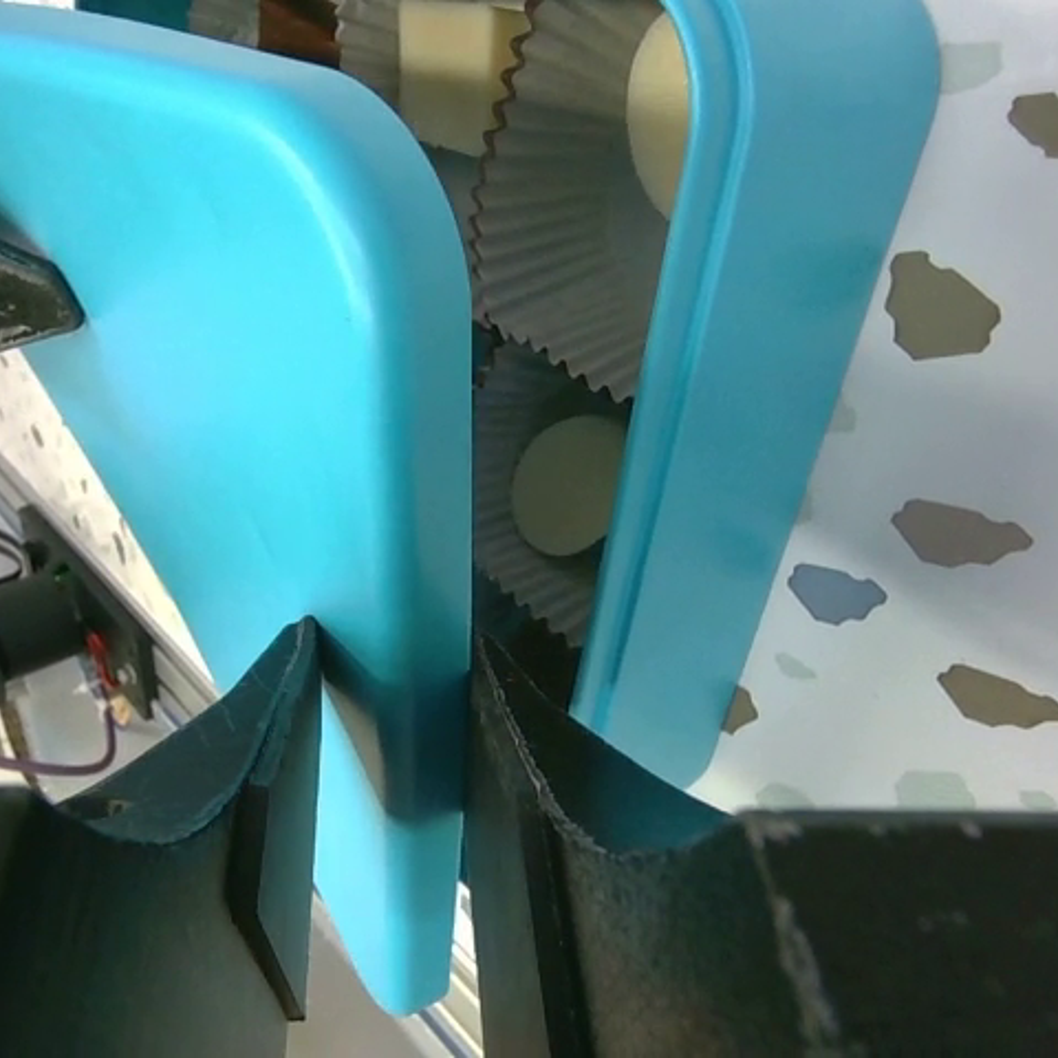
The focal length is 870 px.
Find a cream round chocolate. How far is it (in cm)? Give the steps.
Pixel: (567, 472)
Endpoints: (551, 556), (577, 417)
Size in the image = √((577 - 551)² + (556 - 417)²) = 141 px
Actual size ≈ 3.3 cm
Distance = focal length × actual size / size in the image = 870 × 3.3 / 141 = 20.4 cm
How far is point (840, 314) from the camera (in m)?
0.14
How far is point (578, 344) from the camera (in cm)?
16.7
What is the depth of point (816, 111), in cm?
11.5
